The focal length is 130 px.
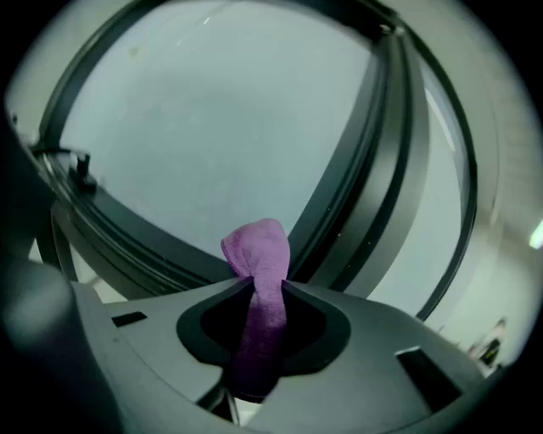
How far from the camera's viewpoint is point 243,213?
0.173 meters

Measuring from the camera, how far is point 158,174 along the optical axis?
135 mm

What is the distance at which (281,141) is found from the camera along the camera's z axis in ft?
0.487

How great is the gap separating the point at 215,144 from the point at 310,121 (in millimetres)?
125

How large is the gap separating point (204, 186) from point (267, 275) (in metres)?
0.131

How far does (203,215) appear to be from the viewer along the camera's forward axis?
0.541 ft

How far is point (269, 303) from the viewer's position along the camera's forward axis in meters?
0.095

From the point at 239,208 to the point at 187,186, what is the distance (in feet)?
0.252

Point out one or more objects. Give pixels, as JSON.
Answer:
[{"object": "fuzzy purple cloth", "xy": [259, 258]}]

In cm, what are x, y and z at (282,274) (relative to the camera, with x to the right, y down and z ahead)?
(1.0, 5.2, 10.7)

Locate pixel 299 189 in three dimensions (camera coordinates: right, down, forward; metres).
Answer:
(0.039, -0.036, 0.173)

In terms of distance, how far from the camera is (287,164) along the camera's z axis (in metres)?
0.159

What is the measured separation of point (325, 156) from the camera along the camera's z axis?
0.161 m

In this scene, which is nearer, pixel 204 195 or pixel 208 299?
pixel 208 299

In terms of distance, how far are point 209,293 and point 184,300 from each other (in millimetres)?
16

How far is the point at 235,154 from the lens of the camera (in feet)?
0.480
